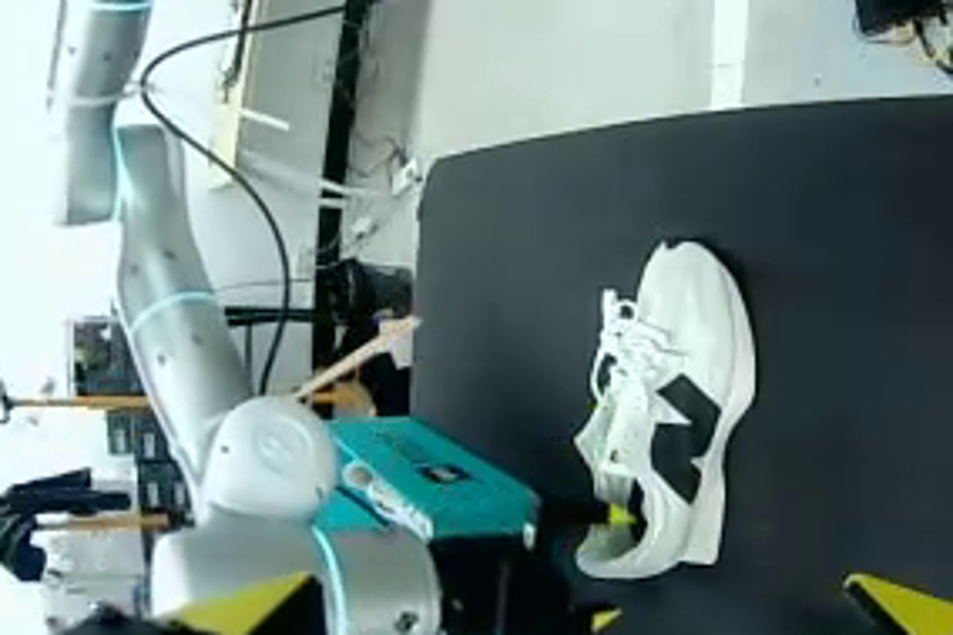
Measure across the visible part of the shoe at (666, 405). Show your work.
Actual size ≈ 27.9 cm
Opposite edges: (633, 578), (697, 248)
Apparent size = sqrt((697 - 633)^2 + (578 - 248)^2) = 336 px
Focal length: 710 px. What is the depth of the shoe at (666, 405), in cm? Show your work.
Distance = focal length * actual size / apparent size = 710 * 27.9 / 336 = 59.0 cm
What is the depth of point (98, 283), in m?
2.797
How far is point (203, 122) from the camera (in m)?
3.004
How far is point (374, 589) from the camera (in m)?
0.428
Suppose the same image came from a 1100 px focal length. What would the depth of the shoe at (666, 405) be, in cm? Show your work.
Distance = focal length * actual size / apparent size = 1100 * 27.9 / 336 = 91.3 cm
